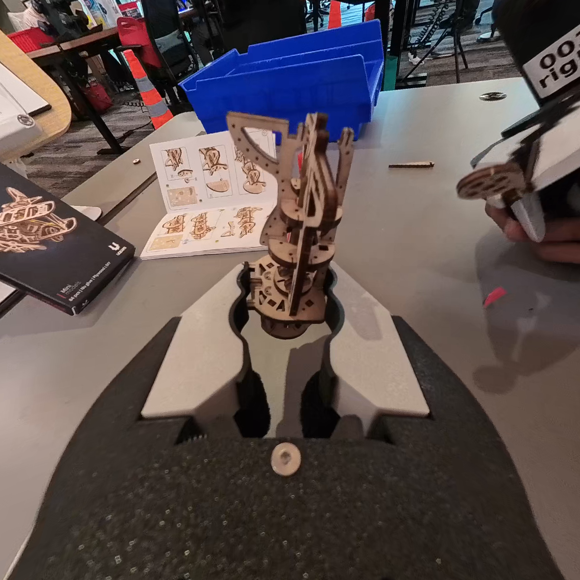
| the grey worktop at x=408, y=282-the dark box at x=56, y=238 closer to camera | the grey worktop |
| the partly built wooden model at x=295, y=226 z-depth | 8.7 cm |
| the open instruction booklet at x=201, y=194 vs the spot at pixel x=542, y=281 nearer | the spot at pixel x=542, y=281 |
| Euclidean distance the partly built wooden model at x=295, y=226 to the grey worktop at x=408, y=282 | 15.9 cm |
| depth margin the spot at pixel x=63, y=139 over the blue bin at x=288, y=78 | 283.2 cm |
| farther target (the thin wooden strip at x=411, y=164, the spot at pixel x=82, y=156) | the spot at pixel x=82, y=156 |
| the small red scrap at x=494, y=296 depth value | 18.6 cm |
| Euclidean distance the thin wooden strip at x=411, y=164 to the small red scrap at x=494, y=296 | 20.5 cm |
